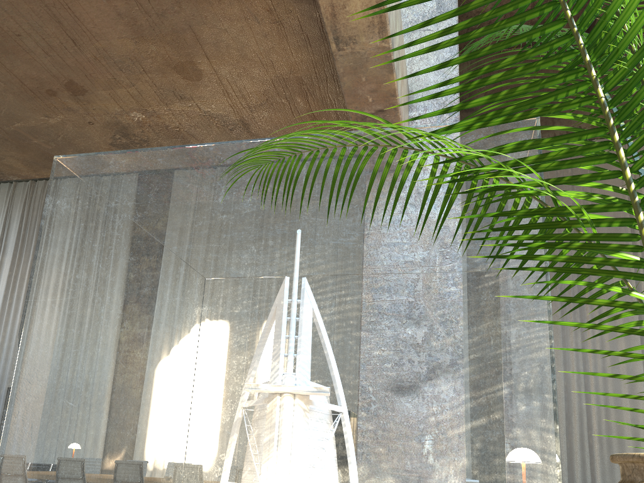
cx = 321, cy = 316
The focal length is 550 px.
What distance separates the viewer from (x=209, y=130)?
15.8 feet

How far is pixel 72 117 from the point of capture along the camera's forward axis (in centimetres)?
473

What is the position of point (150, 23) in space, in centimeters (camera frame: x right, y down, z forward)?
(-114, -194, 366)

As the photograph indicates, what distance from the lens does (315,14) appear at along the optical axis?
11.5 feet

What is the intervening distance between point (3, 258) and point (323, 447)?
2458 centimetres

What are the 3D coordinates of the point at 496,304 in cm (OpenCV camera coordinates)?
(1863, -123, 5899)

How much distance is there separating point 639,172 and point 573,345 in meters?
12.5

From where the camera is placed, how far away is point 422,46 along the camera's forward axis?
14.8 feet

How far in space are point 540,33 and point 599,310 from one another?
1275cm

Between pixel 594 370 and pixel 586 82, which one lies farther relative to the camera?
pixel 594 370

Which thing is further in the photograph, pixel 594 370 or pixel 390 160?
pixel 594 370

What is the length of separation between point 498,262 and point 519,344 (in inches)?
460

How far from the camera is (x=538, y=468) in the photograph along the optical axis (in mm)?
48892

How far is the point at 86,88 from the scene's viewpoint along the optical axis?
14.2ft

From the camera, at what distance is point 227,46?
151 inches

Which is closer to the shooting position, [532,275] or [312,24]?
[312,24]

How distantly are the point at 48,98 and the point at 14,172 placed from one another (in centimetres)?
158

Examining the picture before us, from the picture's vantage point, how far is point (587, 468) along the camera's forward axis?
36.0 ft

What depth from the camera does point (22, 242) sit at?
51.1 feet

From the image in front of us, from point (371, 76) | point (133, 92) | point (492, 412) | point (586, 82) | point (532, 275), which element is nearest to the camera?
point (586, 82)

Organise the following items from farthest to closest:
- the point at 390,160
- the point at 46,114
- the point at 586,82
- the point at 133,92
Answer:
the point at 46,114 → the point at 133,92 → the point at 390,160 → the point at 586,82

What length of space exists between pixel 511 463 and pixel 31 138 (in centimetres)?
4753

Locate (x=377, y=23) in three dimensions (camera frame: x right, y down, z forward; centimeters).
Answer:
(29, -152, 288)
